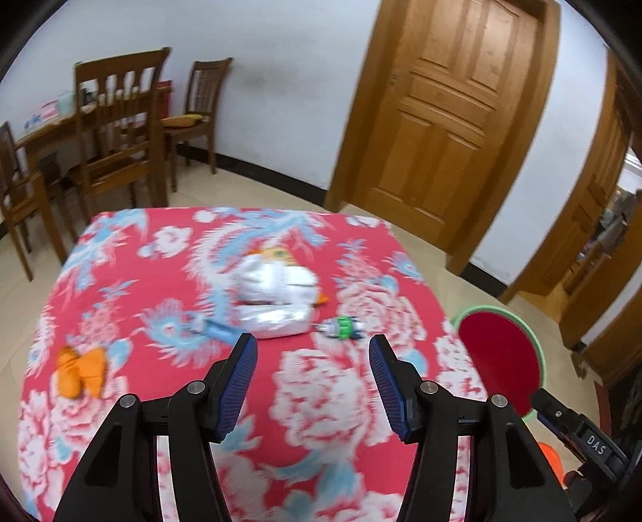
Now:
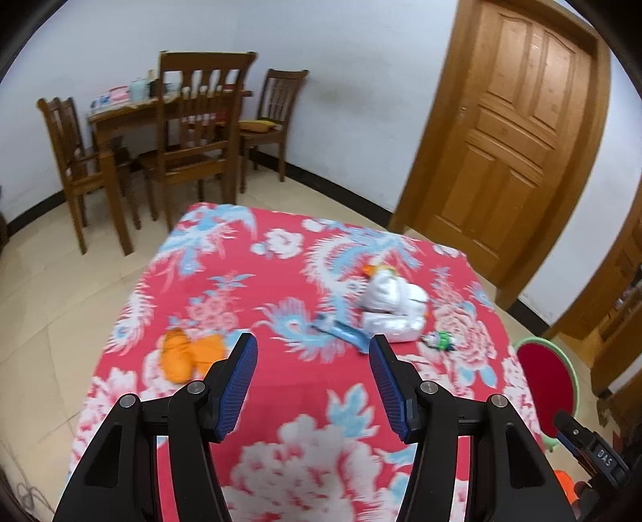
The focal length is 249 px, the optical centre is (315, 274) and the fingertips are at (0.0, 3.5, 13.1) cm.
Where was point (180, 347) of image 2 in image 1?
[67, 364]
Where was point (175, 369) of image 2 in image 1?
[65, 386]
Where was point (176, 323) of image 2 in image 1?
[71, 340]
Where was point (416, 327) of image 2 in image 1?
[299, 316]
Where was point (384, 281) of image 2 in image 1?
[253, 268]
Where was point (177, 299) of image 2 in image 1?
[72, 316]
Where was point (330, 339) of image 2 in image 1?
[204, 341]
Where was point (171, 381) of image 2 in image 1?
[66, 397]
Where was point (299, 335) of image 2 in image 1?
[174, 339]
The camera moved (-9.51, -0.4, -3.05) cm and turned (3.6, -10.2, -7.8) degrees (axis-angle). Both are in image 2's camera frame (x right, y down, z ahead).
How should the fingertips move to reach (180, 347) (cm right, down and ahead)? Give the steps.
Match in image 1: (67, 364)
Lens distortion: too large to triangulate
Depth ~ 19.8 cm
Right of the camera ~ -12.5 cm
Down from the camera ~ 6.7 cm
From the fingertips = (right, down, depth) - fingertips = (-12.5, 6.7, 19.8) - (0.0, 3.5, 13.1) = (-12.5, 3.2, 6.7) cm
Is that point where the fingertips would close? no
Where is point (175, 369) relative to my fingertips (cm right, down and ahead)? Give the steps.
Match in image 1: (65, 386)
Lens distortion: too large to triangulate
Depth ~ 18.4 cm
Right of the camera ~ -12.4 cm
Down from the camera ~ 8.4 cm
From the fingertips = (right, down, depth) - fingertips = (-12.4, 8.4, 18.4) - (0.0, 3.5, 13.1) = (-12.4, 4.9, 5.3) cm
Is that point where the fingertips would close? no
